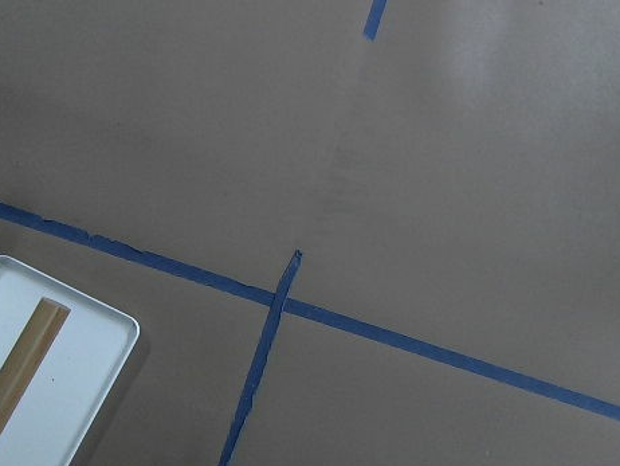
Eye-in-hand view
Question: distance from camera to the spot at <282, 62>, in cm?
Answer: That's 45.5 cm.

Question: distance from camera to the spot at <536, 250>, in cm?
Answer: That's 45.4 cm.

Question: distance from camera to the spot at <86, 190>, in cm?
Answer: That's 42.8 cm.

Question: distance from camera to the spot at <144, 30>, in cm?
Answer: That's 44.8 cm.

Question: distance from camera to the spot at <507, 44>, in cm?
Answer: That's 47.5 cm.

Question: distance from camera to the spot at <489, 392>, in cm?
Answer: That's 43.5 cm.

